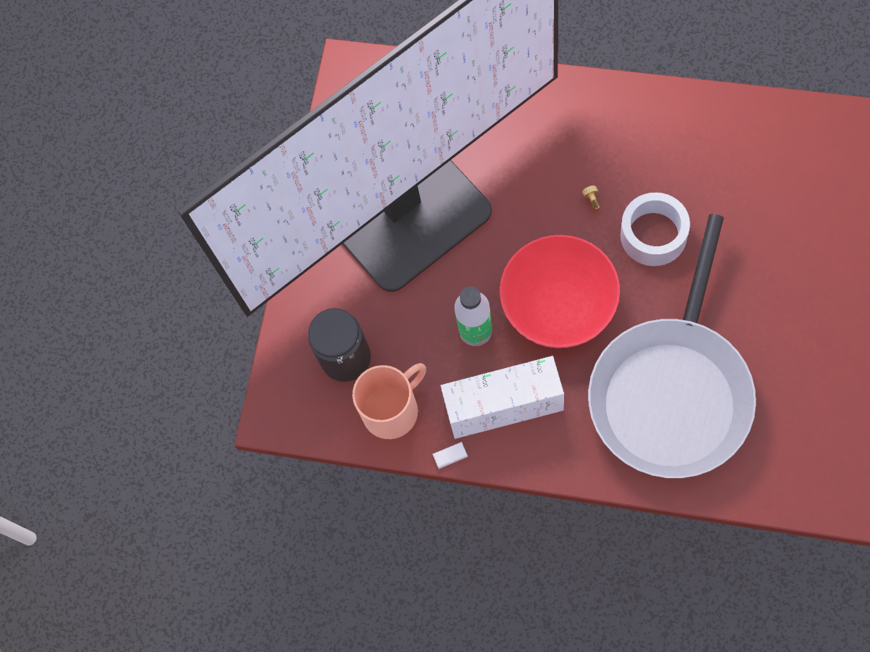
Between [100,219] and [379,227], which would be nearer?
[379,227]

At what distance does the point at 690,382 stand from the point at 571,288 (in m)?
0.229

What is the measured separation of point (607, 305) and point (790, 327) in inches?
10.83

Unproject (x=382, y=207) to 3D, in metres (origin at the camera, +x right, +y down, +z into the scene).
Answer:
(-0.079, -0.177, 1.984)

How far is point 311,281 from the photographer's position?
207.5cm

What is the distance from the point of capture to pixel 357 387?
1.920 metres

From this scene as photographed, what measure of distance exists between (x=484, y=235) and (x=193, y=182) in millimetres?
1058

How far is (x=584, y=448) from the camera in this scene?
1951 millimetres

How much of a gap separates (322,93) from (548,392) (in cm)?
65.8

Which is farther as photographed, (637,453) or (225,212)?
(637,453)

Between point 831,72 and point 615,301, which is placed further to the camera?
point 831,72

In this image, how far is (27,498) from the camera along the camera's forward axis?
2.717m

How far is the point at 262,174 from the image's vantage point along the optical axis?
166.7 cm

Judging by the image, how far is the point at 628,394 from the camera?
1.969m

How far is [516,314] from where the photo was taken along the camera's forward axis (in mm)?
2003

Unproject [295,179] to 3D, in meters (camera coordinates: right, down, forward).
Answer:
(-0.183, -0.192, 1.735)

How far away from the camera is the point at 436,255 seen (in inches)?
81.13
